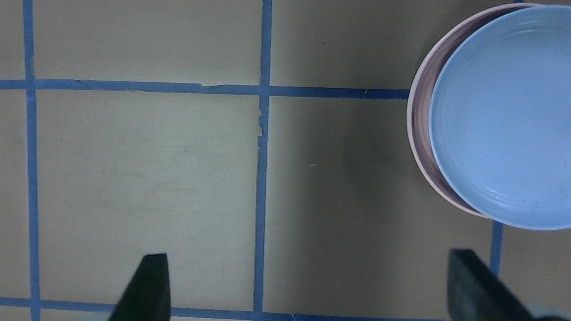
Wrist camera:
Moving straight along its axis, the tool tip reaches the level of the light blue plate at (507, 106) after 286 millimetres.
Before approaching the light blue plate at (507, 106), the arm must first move 214 millimetres right and 17 millimetres up.
